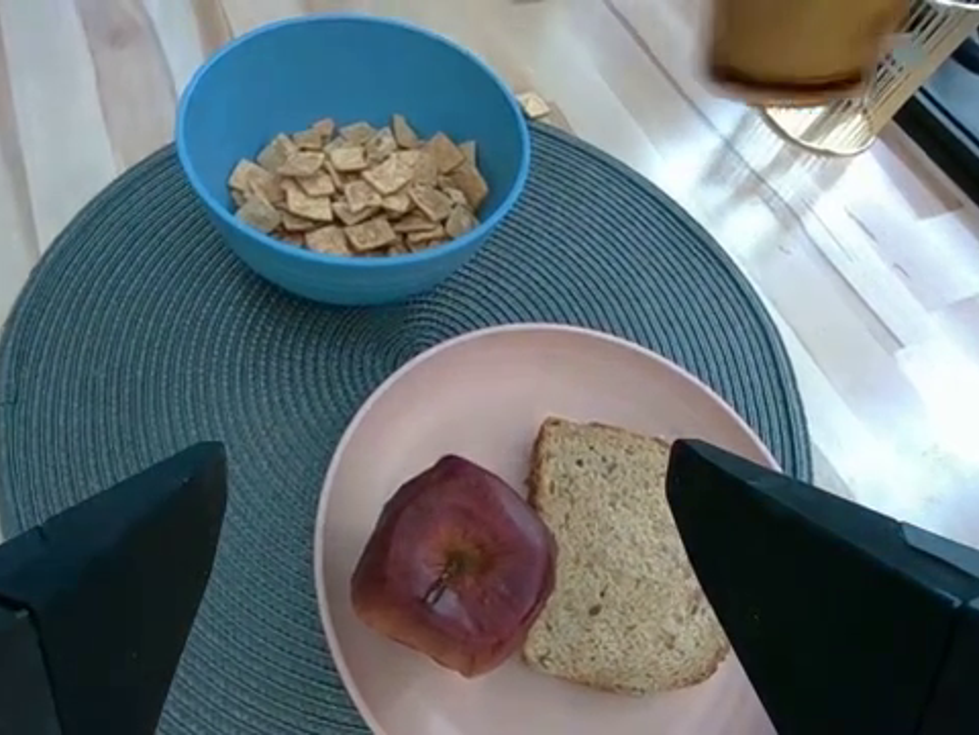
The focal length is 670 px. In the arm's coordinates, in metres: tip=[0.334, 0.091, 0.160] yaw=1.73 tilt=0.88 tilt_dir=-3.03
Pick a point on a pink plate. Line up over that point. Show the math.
Pink plate: pixel (466, 401)
Where the gripper would land: (425, 590)
Error right in the picture ~ 0.024 m
Error up in the picture ~ 0.093 m
Picture right, in the arm's axes = (cos(yaw), sin(yaw)) = (cos(1.73), sin(1.73)) = (-0.159, 0.987)
Picture up, in the arm's axes = (-sin(yaw), cos(yaw)) = (-0.987, -0.159)
Move = error right * picture right + error up * picture up = 0.024 * (-0.159, 0.987) + 0.093 * (-0.987, -0.159) = (-0.096, 0.009) m
Target = tip + move = (0.334, 0.091) + (-0.096, 0.009) = (0.238, 0.100) m
Length of the move = sqrt((-0.096)**2 + 0.009**2) = 0.096 m
Already lined up (within 0.02 m)? 0.096 >= 0.02, so no
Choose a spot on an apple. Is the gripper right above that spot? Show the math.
Apple: pixel (451, 582)
Where the gripper would land: (425, 590)
Error right in the picture ~ 0.008 m
Error up in the picture ~ 0.003 m
Picture right, in the arm's axes = (cos(yaw), sin(yaw)) = (cos(1.73), sin(1.73)) = (-0.159, 0.987)
Picture up, in the arm's axes = (-sin(yaw), cos(yaw)) = (-0.987, -0.159)
Move = error right * picture right + error up * picture up = 0.008 * (-0.159, 0.987) + 0.003 * (-0.987, -0.159) = (-0.004, 0.007) m
Target = tip + move = (0.334, 0.091) + (-0.004, 0.007) = (0.330, 0.098) m
Length of the move = sqrt((-0.004)**2 + 0.007**2) = 0.008 m
Lined up (within 0.02 m)? 0.008 < 0.02, so yes
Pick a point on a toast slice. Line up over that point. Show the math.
Toast slice: pixel (629, 635)
Where the gripper would land: (425, 590)
Error right in the picture ~ 0.079 m
Error up in the picture ~ -0.005 m
Picture right, in the arm's axes = (cos(yaw), sin(yaw)) = (cos(1.73), sin(1.73)) = (-0.159, 0.987)
Picture up, in the arm's axes = (-sin(yaw), cos(yaw)) = (-0.987, -0.159)
Move = error right * picture right + error up * picture up = 0.079 * (-0.159, 0.987) + (-0.005) * (-0.987, -0.159) = (-0.008, 0.079) m
Target = tip + move = (0.334, 0.091) + (-0.008, 0.079) = (0.326, 0.170) m
Length of the move = sqrt((-0.008)**2 + 0.079**2) = 0.079 m
Already lined up (within 0.02 m)? 0.079 >= 0.02, so no
